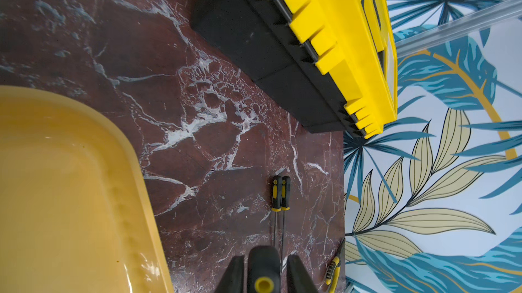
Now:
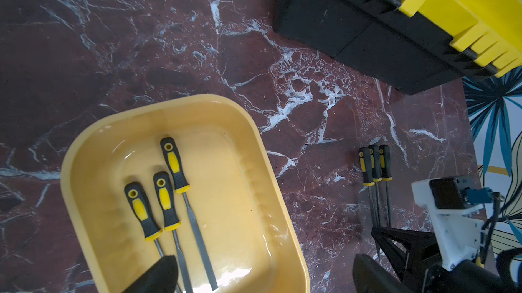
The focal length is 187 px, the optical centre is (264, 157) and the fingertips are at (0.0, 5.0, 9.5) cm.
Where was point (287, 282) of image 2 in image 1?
out of view
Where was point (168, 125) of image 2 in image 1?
out of view
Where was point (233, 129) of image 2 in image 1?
[99, 146]
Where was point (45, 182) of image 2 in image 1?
out of view
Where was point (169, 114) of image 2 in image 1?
out of view
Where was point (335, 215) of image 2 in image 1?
[233, 250]
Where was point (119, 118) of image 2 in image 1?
out of view
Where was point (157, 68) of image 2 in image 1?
out of view
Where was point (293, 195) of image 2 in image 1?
[187, 232]
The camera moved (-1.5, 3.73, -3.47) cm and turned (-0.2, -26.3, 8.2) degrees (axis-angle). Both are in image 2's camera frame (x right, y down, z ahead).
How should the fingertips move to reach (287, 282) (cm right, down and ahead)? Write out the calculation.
In image 1: out of view, so can't triangulate
Depth ≈ 22.1 cm
Right of the camera ≈ 2.7 cm
Down from the camera ≈ 13.9 cm
From the fingertips = (right, down, depth) - fingertips = (2.7, 13.9, 22.1) - (0.0, 5.0, 9.5) = (2.7, 8.9, 12.6) cm
Would the fingertips close on that exact spot? no
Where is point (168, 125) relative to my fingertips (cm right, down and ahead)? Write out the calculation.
In image 1: out of view, so can't triangulate
Depth ≈ 20.6 cm
Right of the camera ≈ -10.6 cm
Down from the camera ≈ -3.3 cm
From the fingertips = (right, down, depth) - fingertips = (-10.6, -3.3, 20.6) - (0.0, 5.0, 9.5) = (-10.6, -8.3, 11.1) cm
Would the fingertips close on that exact spot? no
